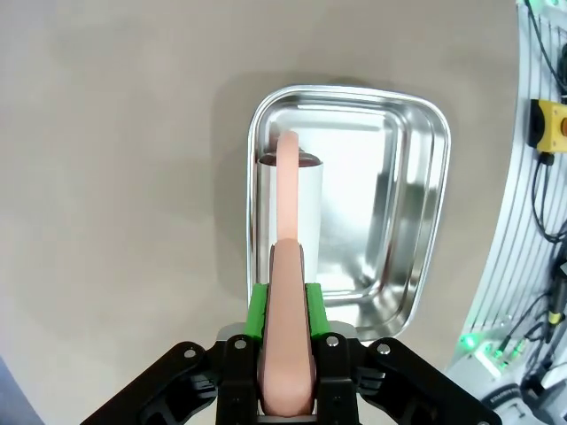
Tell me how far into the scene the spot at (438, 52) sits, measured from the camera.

Around 21.4 cm.

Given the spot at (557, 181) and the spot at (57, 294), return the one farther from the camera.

The spot at (557, 181) is further away.

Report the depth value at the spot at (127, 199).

23.3 cm or so.

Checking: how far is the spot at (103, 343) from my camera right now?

It's about 28.1 cm away.

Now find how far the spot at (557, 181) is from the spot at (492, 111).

I'd say 37.2 cm.

